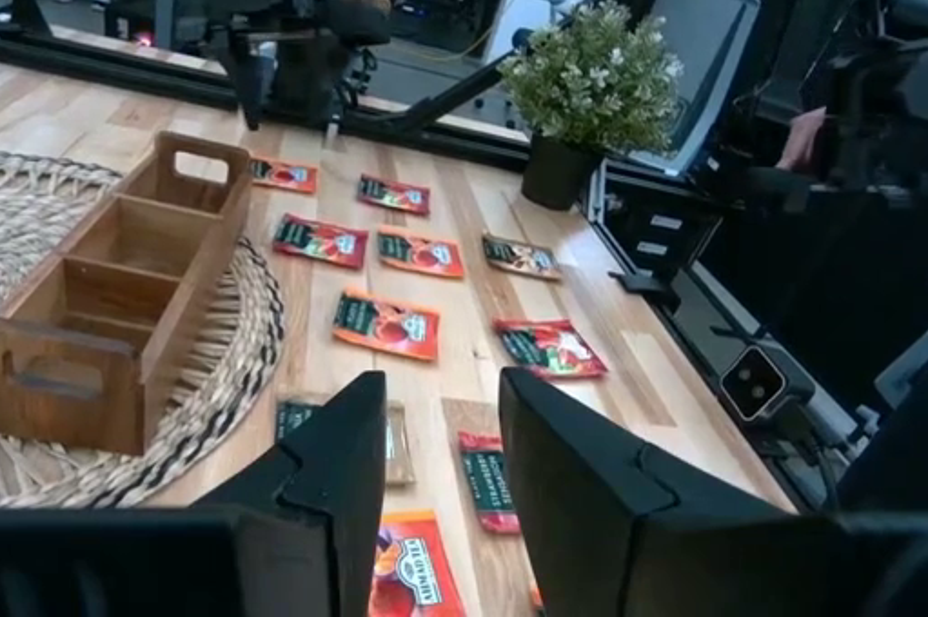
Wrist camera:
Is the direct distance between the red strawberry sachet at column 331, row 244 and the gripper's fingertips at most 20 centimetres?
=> No.
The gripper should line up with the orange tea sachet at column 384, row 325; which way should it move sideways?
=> Left.
